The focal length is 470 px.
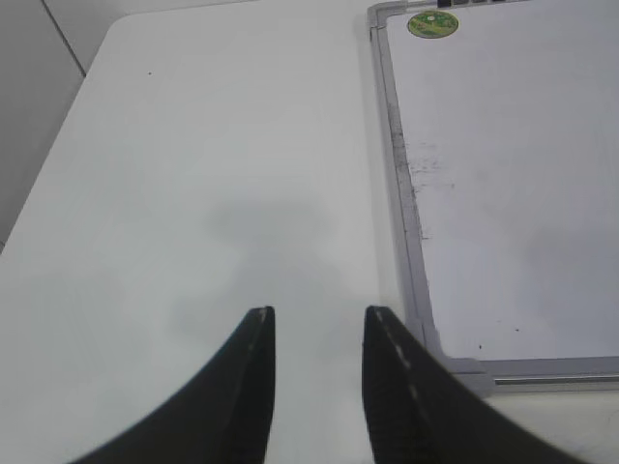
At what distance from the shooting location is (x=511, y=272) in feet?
1.129

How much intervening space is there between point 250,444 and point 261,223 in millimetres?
322

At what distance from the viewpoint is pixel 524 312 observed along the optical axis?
32.4 centimetres

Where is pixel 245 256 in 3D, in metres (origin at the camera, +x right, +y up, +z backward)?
(-0.052, -0.033, -0.384)

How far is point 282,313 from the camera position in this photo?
0.347 meters

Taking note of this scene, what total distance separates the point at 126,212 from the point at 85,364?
5.53 inches

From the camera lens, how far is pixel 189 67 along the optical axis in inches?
22.13

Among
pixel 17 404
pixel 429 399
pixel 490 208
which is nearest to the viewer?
pixel 429 399

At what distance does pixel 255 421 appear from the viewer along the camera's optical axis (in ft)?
0.297

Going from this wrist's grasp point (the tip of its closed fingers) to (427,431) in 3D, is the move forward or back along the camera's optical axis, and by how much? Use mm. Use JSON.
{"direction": "back", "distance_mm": 52}

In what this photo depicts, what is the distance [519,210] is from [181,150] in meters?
0.314

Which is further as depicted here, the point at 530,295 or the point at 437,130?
the point at 437,130

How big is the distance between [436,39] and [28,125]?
0.463 metres

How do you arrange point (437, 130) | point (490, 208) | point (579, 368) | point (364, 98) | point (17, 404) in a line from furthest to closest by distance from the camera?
point (364, 98) → point (437, 130) → point (490, 208) → point (17, 404) → point (579, 368)

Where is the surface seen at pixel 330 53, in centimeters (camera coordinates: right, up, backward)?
(2.4, 18.5, -54.3)

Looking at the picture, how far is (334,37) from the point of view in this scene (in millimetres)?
563

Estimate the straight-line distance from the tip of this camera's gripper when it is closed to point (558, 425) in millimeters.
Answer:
231

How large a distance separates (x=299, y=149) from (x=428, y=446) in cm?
40.1

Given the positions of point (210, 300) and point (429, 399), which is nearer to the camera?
point (429, 399)

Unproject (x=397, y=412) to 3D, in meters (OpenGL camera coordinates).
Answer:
(0.015, -0.034, -0.083)

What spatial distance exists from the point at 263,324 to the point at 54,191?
0.427 metres

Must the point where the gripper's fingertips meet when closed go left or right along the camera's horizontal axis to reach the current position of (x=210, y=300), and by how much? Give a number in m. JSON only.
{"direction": "left", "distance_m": 0.078}

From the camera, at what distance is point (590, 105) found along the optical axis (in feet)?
1.434

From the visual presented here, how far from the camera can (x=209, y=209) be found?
42.0 cm

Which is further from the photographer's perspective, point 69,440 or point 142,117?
point 142,117

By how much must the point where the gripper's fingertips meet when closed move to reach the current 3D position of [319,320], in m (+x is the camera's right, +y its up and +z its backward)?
(0.005, -0.039, -0.220)

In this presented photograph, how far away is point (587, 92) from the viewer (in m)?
0.448
